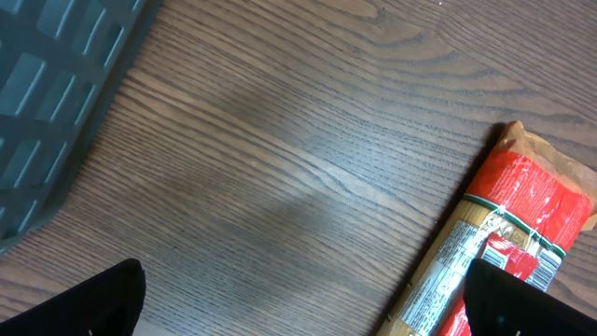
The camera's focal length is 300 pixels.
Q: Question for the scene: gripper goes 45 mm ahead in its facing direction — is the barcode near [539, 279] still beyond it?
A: yes
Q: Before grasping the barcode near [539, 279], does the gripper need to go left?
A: no
